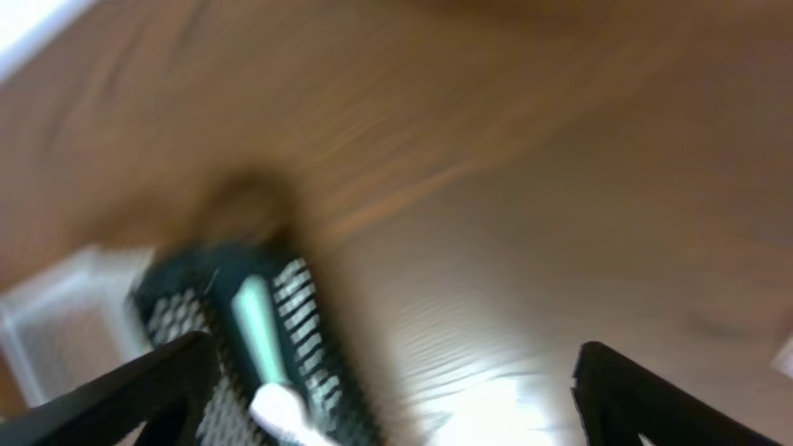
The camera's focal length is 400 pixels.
Question: Tell me the distance from the viewpoint to the white spoon @ [276, 409]. Give it in centimetres. Leave out the unit.
Answer: 38.7

Question: I want to point straight at the white spoon @ [276, 409]. In my camera view, up or down?
Answer: down

Question: Work out how far left or right the white spoon @ [276, 409] is from the claw. Give it in centimetres. Leave out the unit. Count left as positive.
Answer: 11.4

